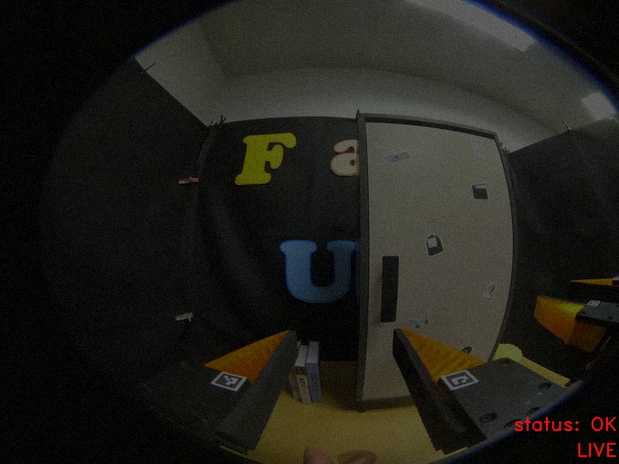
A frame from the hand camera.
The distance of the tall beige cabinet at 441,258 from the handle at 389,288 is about 0.130 metres.
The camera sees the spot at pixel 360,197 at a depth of 0.394 metres.
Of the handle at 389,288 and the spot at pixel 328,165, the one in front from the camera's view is the handle at 389,288.
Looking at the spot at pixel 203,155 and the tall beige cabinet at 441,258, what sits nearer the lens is the tall beige cabinet at 441,258.
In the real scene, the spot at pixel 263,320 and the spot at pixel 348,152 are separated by 0.978 metres, point to point.
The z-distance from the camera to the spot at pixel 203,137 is 0.945 metres.
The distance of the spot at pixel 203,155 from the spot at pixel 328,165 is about 0.675 metres.
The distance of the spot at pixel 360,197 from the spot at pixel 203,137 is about 1.051 metres.
